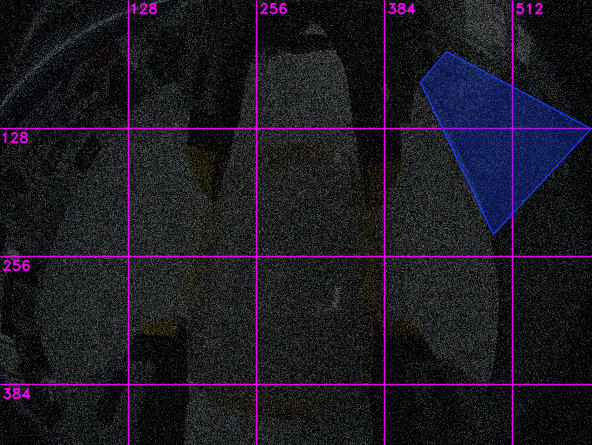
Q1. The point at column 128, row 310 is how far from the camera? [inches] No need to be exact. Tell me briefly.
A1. I'd say 7 inches.

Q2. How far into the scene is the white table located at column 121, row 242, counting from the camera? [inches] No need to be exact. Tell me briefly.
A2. 10 inches.

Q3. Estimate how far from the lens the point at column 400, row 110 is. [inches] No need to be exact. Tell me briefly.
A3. The depth is 3 inches.

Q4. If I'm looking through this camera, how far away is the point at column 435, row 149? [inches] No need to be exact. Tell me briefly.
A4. 9 inches.

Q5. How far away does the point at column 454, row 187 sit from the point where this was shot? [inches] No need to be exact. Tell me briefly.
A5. I'd say 7 inches.

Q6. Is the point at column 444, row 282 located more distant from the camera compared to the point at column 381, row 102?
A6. Yes.

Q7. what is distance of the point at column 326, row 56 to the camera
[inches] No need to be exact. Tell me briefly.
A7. 18 inches, roughly.

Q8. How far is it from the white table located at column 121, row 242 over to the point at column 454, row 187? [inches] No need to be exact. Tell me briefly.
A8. I get 20 inches.

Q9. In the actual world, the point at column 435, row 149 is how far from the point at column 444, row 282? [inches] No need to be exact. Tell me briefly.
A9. ~7 inches

